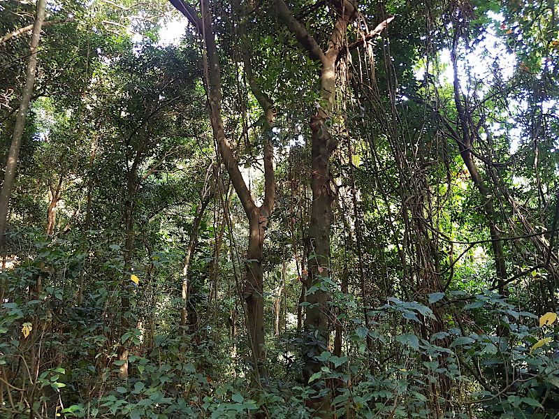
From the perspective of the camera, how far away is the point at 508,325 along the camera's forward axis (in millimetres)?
1665

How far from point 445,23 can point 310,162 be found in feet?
6.62

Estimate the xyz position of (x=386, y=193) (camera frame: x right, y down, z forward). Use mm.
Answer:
(877, -135, 3035)

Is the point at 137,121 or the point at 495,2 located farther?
the point at 137,121

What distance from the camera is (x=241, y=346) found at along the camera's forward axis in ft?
11.2

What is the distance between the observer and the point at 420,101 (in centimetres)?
411

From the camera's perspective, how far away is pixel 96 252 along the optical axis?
138 inches

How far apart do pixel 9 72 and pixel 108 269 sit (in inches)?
152

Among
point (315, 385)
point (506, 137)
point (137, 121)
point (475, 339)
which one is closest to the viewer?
point (475, 339)

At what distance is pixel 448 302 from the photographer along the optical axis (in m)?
2.16

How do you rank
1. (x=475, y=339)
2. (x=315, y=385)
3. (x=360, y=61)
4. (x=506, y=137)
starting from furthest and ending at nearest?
1. (x=506, y=137)
2. (x=360, y=61)
3. (x=315, y=385)
4. (x=475, y=339)

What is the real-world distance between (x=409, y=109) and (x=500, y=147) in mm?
1014

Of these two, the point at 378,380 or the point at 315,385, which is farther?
the point at 315,385

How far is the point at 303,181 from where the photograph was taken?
336cm

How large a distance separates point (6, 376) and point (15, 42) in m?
4.57

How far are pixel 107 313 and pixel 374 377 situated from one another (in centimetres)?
187

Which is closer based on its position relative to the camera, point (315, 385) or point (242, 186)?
point (315, 385)

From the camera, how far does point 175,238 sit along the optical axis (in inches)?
251

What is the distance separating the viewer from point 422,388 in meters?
1.87

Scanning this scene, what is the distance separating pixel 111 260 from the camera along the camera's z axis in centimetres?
306

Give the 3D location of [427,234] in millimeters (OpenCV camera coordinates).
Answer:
(1032, 173, 2576)

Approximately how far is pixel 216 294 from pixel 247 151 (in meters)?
1.25

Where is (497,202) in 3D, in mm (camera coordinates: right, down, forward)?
(2086, -64, 3535)
